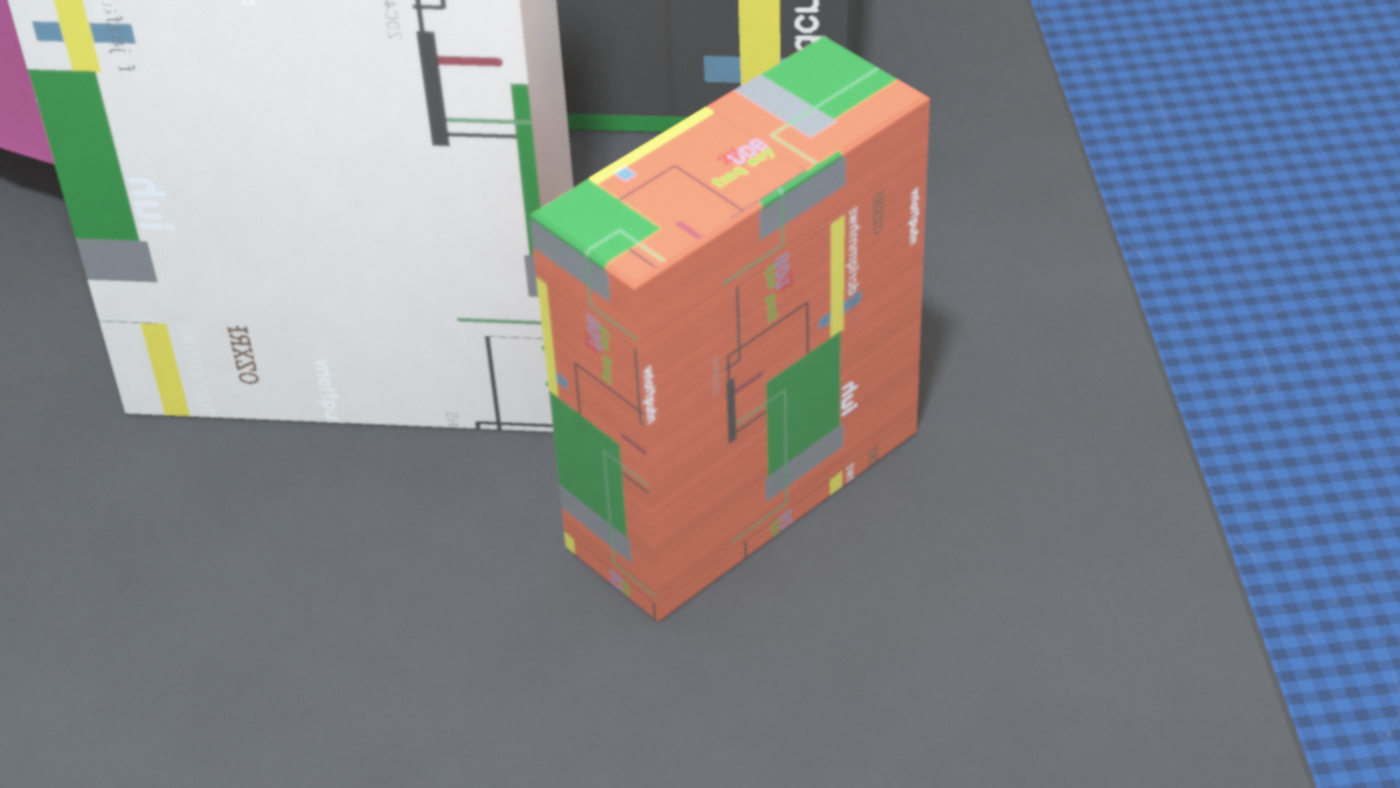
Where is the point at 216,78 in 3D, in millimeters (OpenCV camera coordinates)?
(-91, -59, 458)

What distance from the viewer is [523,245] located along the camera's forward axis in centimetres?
48.1

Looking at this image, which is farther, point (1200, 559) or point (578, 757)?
point (1200, 559)

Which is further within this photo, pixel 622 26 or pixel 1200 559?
pixel 622 26

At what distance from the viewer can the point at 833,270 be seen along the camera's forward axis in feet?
1.503

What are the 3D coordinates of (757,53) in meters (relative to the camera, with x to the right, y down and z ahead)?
(0.013, -0.080, 0.569)

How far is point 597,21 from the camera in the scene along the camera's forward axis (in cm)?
56.7

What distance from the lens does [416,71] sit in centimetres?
45.2

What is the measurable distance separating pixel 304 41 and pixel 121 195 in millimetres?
58

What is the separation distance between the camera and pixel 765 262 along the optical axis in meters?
0.441

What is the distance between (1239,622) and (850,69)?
5.20 inches

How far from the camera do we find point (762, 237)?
436 mm

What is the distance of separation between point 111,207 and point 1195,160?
131.7 centimetres

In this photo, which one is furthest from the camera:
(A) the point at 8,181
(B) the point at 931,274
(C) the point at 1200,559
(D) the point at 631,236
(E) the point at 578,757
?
(A) the point at 8,181

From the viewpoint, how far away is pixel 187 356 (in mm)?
512

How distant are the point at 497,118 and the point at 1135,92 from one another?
1.365 meters

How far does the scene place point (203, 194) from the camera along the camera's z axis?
479mm
